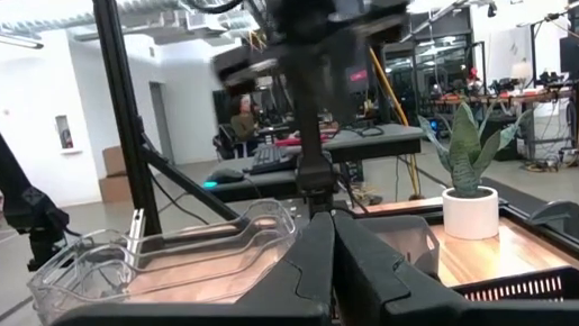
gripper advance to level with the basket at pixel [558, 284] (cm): 25.0
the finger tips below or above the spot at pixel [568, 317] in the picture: above
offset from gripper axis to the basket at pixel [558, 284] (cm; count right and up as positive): [29.3, -22.6]
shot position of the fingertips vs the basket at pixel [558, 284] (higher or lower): higher
